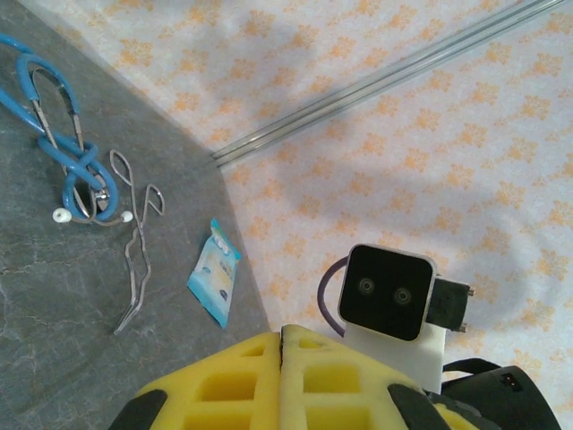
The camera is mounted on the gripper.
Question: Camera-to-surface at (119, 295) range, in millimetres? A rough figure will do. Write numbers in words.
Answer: Three hundred forty-three millimetres

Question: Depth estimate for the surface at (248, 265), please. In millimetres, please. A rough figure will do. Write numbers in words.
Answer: Seven hundred thirty-one millimetres

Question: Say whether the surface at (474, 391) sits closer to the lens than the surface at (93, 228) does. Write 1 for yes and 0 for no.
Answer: 1

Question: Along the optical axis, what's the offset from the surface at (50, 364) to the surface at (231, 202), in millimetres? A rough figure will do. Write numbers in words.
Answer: Five hundred ninety-four millimetres

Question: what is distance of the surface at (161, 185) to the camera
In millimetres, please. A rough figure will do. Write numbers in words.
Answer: Five hundred sixteen millimetres

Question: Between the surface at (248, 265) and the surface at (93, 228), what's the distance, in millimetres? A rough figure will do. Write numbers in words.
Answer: Four hundred eleven millimetres

